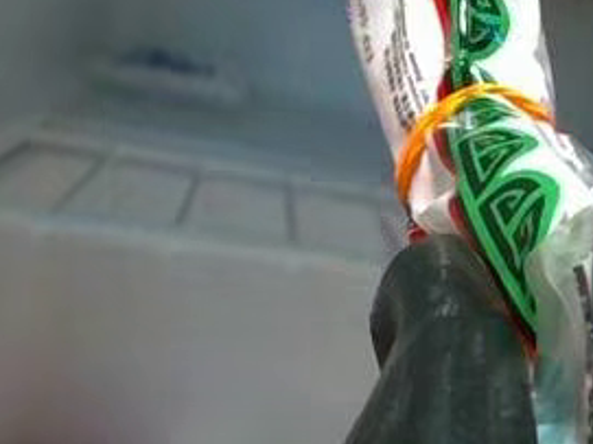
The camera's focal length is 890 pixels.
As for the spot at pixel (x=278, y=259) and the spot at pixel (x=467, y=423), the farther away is the spot at pixel (x=278, y=259).
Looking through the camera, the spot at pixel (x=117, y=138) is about 12.7 inches away.
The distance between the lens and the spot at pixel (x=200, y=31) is 17.1 inches.
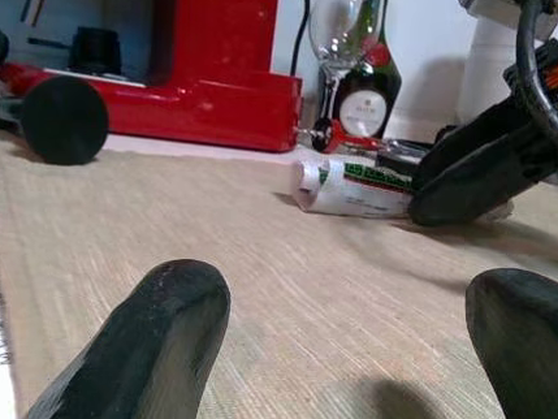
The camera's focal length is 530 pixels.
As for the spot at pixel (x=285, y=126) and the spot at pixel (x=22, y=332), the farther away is the spot at pixel (x=285, y=126).
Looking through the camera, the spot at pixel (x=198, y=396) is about 3.6 inches away.
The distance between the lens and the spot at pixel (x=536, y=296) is 3.2 inches.
